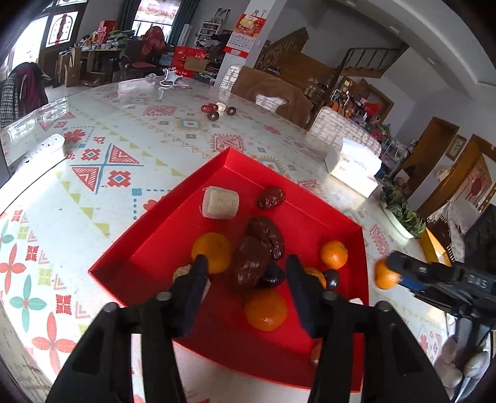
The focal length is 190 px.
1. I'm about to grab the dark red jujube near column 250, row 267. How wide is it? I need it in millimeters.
29mm
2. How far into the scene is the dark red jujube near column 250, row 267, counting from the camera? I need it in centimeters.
14.4cm
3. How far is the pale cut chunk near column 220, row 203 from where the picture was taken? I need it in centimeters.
18.3cm
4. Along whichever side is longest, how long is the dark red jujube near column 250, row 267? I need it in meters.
0.043m
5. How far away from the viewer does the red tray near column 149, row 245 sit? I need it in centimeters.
15.3cm
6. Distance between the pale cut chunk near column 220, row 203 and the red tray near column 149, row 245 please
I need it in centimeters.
7.9cm
